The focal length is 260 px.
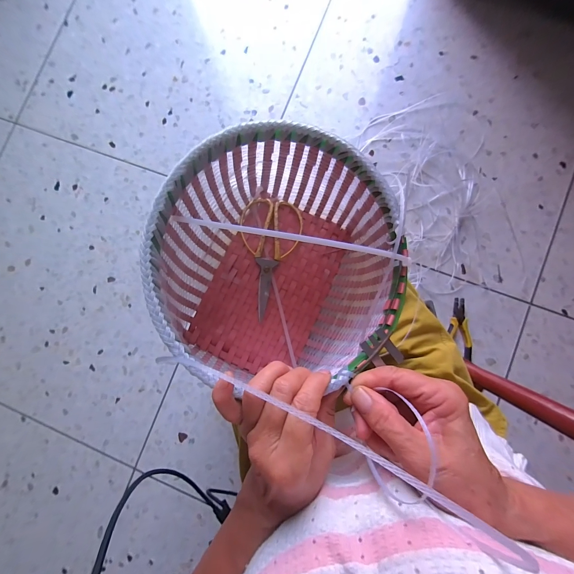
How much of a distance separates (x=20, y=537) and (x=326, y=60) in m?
1.85

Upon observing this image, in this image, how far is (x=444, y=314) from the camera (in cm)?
75.9

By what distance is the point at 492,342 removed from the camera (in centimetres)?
74.6

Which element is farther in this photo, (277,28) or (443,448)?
(277,28)

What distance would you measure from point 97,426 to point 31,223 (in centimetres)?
70.7

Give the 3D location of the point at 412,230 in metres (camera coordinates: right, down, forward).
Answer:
(0.393, -0.178, 0.805)

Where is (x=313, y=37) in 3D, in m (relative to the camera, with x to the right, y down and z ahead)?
(0.091, -0.857, 0.882)

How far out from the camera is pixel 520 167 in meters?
0.80

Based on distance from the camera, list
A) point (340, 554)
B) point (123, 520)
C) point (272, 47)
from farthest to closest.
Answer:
point (272, 47) → point (123, 520) → point (340, 554)

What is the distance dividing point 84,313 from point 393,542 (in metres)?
1.01

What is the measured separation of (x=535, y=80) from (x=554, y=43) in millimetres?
196

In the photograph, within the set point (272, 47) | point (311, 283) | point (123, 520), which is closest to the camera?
point (311, 283)

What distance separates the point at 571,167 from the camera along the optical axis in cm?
79.3

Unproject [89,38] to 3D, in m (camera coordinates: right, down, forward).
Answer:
(-0.724, -0.910, 0.940)

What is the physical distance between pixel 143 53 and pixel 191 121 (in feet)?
1.09

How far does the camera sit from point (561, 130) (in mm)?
806

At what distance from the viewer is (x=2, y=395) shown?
847mm

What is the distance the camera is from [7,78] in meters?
0.96

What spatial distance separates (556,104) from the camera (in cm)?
81.5

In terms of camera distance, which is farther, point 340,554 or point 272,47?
point 272,47

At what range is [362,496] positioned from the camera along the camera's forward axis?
0.19m

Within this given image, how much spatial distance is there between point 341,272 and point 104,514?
1.05 meters
